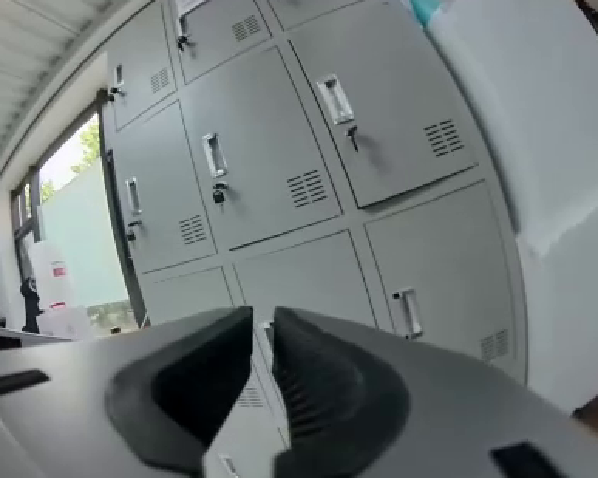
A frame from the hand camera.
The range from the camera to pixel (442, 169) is 408 millimeters.
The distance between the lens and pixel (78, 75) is 1094 millimeters.
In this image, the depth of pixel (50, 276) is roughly 1057 millimeters.
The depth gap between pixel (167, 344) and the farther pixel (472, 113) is 317 millimeters.
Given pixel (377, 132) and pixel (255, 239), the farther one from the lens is pixel (255, 239).
